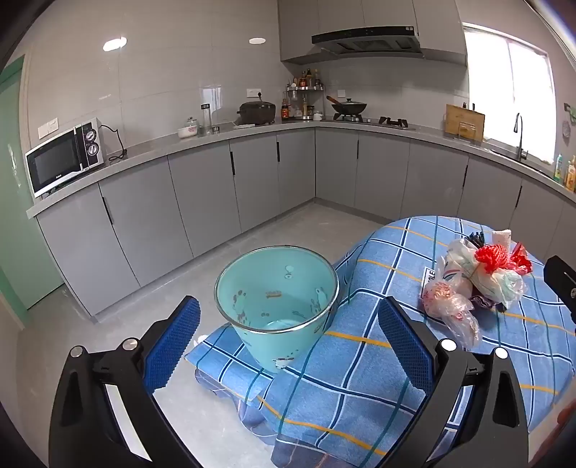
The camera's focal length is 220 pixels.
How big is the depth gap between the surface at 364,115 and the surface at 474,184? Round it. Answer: 3 feet
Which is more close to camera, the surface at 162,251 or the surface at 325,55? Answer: the surface at 162,251
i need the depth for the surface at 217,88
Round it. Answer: 5 feet
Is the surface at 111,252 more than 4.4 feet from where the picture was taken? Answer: no
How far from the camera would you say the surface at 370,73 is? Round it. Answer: 5 feet
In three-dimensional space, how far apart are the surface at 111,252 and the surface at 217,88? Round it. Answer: 5 feet
